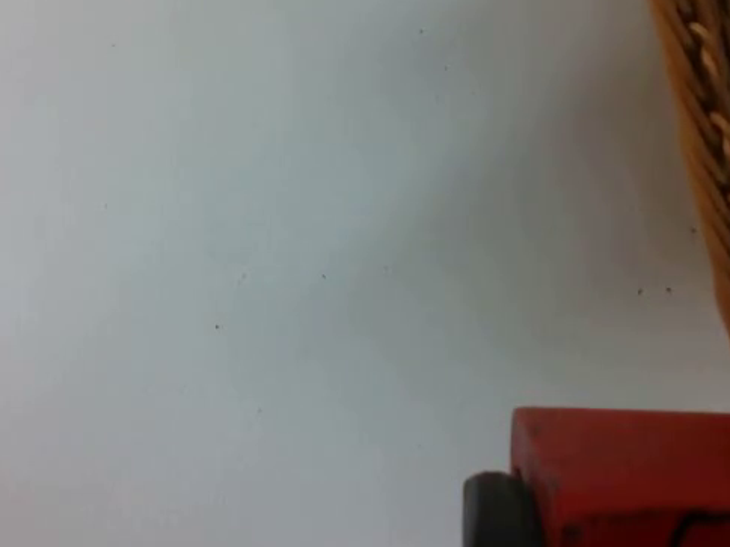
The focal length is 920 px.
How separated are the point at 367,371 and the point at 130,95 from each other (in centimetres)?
12.4

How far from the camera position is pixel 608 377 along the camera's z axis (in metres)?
0.298

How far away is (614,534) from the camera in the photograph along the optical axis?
0.092 metres

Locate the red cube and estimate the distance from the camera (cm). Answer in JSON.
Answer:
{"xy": [705, 520], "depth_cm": 9.1}

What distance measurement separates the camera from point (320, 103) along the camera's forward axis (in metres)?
0.314

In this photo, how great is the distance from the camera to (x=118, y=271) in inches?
12.15

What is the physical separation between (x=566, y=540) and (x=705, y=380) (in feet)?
0.732

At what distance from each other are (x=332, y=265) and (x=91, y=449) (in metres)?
0.099

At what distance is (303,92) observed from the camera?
31.4cm

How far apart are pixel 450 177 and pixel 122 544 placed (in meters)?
0.161

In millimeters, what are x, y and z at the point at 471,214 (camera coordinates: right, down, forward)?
(36, -20, 307)

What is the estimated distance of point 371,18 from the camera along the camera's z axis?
317 millimetres

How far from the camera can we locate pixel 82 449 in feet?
0.989

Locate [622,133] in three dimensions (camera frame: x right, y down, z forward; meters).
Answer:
(0.086, -0.047, 0.309)

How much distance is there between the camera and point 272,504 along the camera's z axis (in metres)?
0.297
